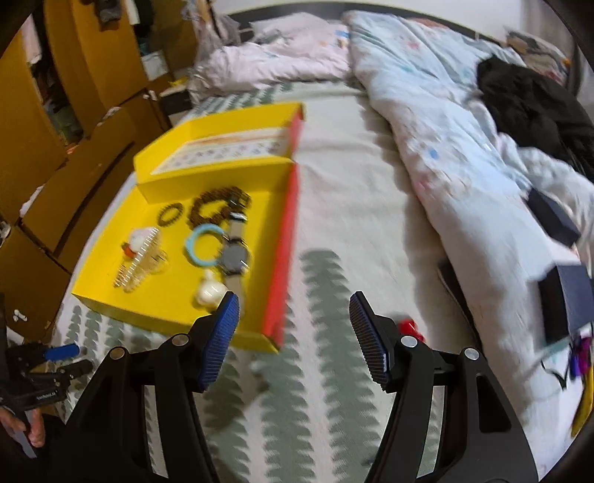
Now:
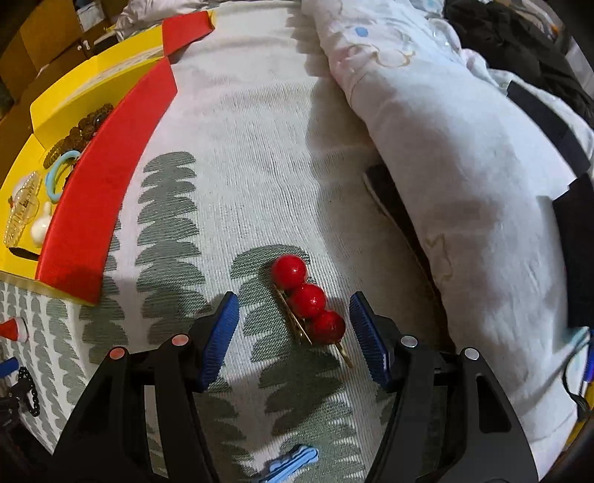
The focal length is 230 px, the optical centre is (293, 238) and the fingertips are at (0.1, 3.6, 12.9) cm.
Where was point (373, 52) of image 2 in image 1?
[446, 182]
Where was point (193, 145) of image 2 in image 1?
[332, 245]
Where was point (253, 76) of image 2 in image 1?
[358, 186]
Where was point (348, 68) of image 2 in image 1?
[429, 194]
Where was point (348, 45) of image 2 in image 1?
[426, 170]
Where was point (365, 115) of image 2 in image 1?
[440, 232]
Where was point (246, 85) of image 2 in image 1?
[356, 194]
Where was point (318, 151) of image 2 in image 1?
[411, 254]
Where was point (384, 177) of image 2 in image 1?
[451, 273]
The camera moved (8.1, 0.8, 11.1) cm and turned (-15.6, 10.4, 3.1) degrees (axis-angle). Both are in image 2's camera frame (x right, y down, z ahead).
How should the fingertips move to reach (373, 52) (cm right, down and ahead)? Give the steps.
Same point in image 1: (446, 182)
Lens distortion: too large to triangulate
Estimated depth ≈ 14.2 cm
Right of the camera ≈ 7.0 cm
Down from the camera ≈ -16.2 cm
From the fingertips = (right, down, depth) - fingertips = (7.0, -16.2, 14.2) - (0.1, 3.6, 12.9) = (6.9, -19.8, 1.3) cm
Between the fingers? no
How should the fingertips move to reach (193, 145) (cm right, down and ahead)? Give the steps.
Same point in image 1: (332, 245)
Lens distortion: too large to triangulate
Estimated depth ≈ 16.9 cm
Right of the camera ≈ -8.4 cm
Down from the camera ≈ -7.8 cm
From the fingertips = (right, down, depth) - fingertips = (-8.4, -7.8, 16.9) - (0.1, 3.6, 12.9) = (-8.5, -11.4, 4.0) cm
Between the fingers? no
